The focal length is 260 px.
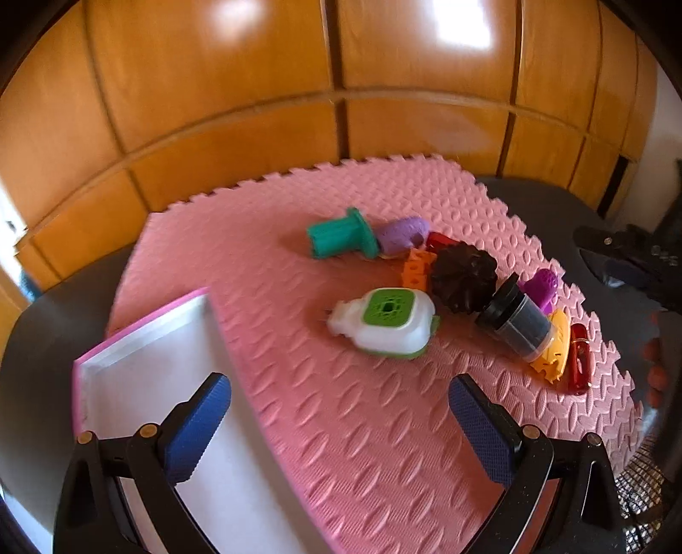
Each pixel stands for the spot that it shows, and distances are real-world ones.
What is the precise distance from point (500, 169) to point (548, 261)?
367 millimetres

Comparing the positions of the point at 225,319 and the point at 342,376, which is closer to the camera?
the point at 342,376

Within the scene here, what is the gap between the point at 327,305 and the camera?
24.0 centimetres

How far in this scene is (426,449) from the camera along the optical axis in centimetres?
15.8

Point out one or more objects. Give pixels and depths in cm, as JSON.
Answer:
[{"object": "black-capped jar", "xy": [518, 322], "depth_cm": 17.4}, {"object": "white-and-green container", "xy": [384, 326], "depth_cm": 17.3}, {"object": "pink-rimmed white tray", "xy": [140, 350], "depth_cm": 20.8}, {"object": "dark ribbed ball", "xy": [464, 279], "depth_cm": 19.7}, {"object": "orange block", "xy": [418, 266], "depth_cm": 23.1}, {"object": "teal spool", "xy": [341, 235], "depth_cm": 25.6}]

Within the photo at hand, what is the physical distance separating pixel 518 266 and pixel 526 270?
0.012 metres

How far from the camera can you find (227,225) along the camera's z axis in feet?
1.070

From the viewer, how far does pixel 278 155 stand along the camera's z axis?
392mm

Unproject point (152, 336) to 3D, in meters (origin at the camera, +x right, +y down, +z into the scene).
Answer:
(-0.186, 0.038, 0.212)

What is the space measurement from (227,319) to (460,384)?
0.209 m

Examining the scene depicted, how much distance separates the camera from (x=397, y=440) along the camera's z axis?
0.539 feet

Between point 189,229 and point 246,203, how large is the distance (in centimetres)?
9.3

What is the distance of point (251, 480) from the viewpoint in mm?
144

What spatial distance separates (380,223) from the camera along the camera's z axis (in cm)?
30.9

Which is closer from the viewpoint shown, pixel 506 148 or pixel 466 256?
pixel 466 256

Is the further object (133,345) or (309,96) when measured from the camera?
(309,96)

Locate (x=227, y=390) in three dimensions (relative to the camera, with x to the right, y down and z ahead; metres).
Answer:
(-0.049, 0.041, 0.103)

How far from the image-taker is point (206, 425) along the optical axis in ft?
0.265
